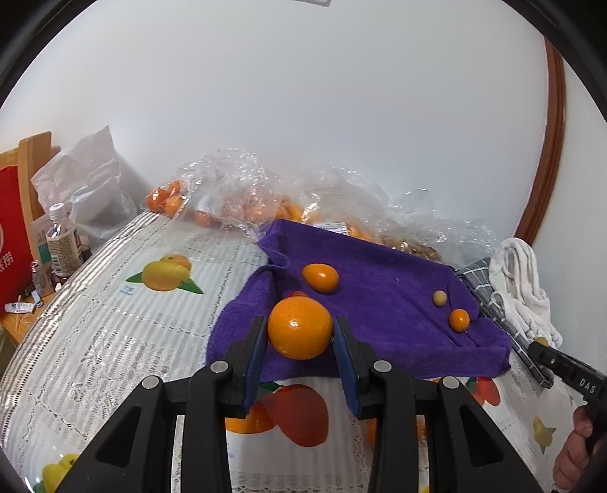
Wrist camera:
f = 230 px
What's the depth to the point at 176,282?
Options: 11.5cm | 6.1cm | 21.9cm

21.9cm

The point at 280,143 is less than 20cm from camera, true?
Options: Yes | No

No

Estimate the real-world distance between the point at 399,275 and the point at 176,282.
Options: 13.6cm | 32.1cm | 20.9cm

32.1cm

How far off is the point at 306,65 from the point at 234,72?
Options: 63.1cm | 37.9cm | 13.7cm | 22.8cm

13.7cm

